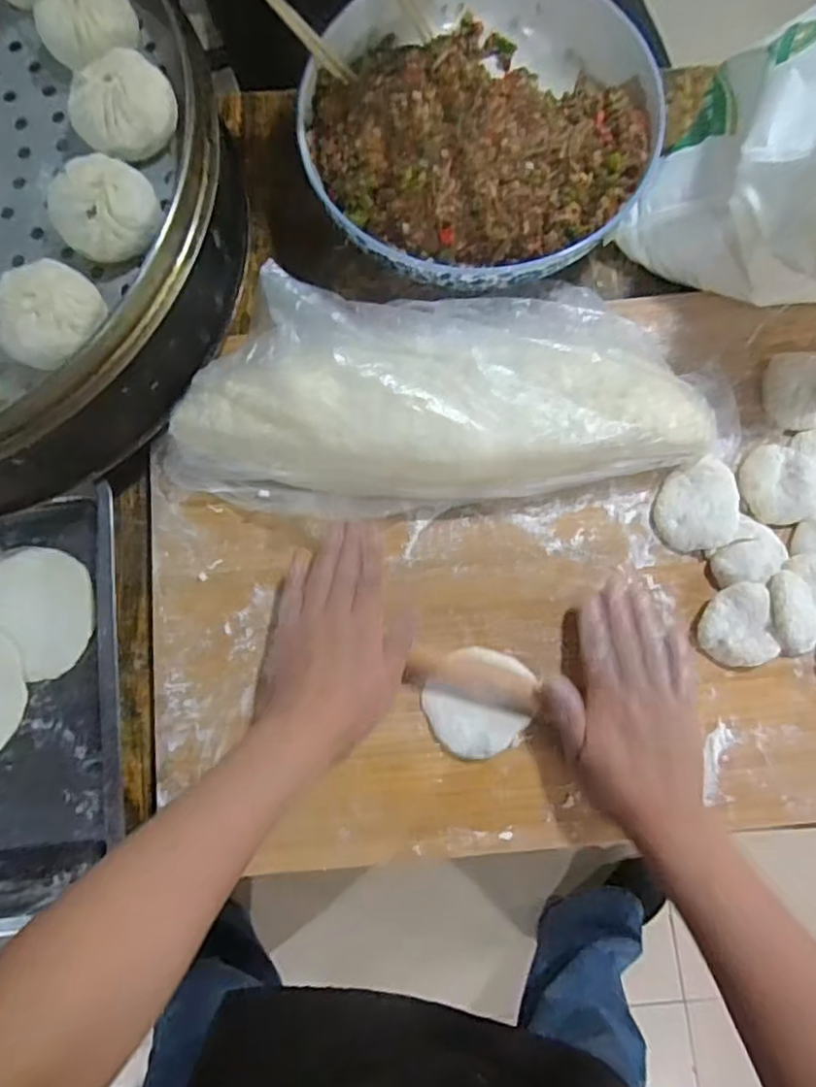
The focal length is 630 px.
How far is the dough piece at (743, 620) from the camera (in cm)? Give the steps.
Endpoints: (738, 582), (738, 669)
True size ~ 6.7 cm
Size in pixels = 669 - 582 = 87 px
Distance = focal length * true size / size in pixels = 630 * 6.7 / 87 = 48.5 cm
